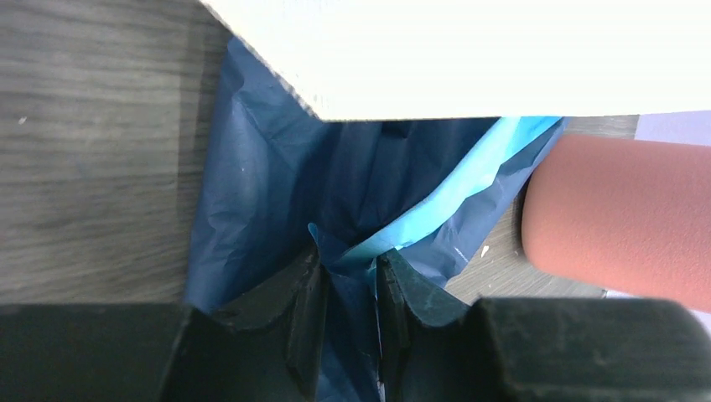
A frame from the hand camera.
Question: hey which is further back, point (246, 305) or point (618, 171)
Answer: point (618, 171)

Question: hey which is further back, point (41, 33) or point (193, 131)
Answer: point (193, 131)

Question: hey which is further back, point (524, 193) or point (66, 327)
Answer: point (524, 193)

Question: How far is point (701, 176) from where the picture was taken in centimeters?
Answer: 22.8 cm

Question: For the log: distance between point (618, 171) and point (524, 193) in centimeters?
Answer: 6.4 cm

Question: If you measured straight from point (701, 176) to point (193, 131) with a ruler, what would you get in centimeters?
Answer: 29.5 cm

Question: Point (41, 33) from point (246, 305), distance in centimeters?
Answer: 7.5 cm

